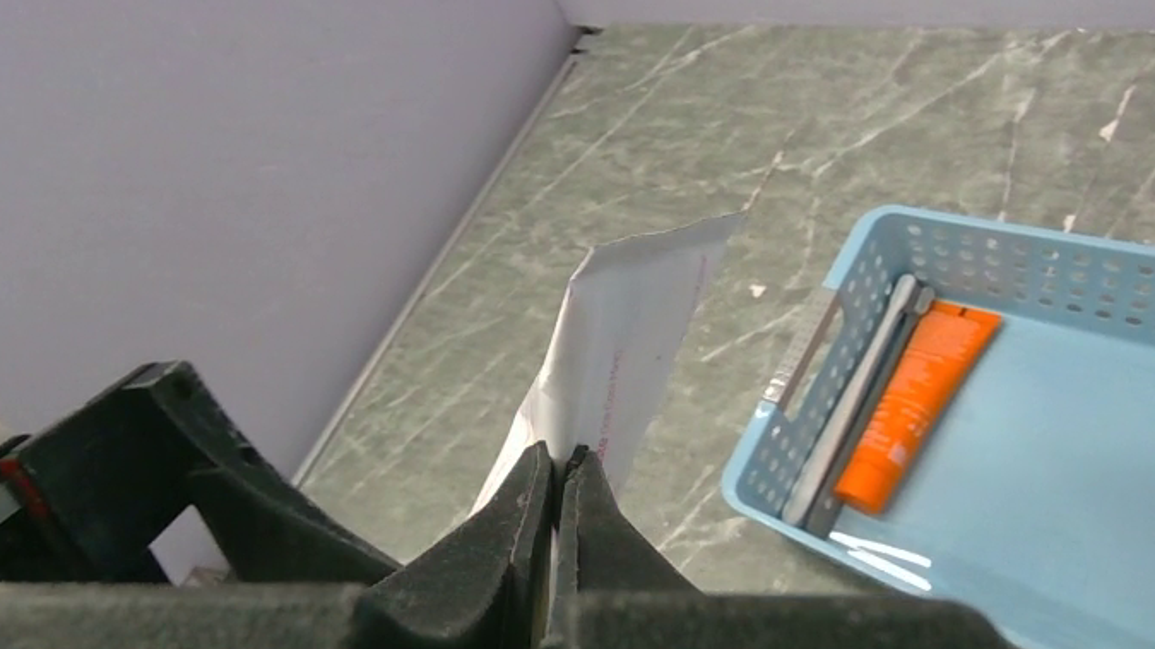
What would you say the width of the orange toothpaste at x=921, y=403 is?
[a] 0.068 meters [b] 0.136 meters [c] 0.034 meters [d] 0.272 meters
[c]
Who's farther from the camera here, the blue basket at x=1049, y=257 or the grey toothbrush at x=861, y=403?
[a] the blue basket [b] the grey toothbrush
[b]
